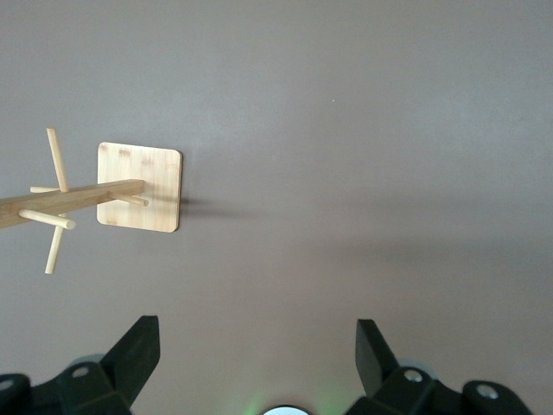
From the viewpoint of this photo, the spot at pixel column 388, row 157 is 62.0 cm away.
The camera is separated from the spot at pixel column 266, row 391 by 71.1 cm.
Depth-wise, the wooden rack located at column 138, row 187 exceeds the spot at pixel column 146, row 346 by 48.3 cm.
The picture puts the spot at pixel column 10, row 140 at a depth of 65.2 cm.
